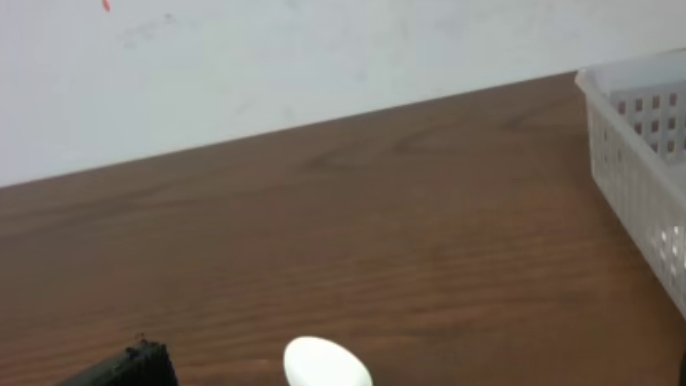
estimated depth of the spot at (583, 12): 22.4 inches
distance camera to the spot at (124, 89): 24.0 inches
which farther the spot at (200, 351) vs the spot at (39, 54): the spot at (39, 54)
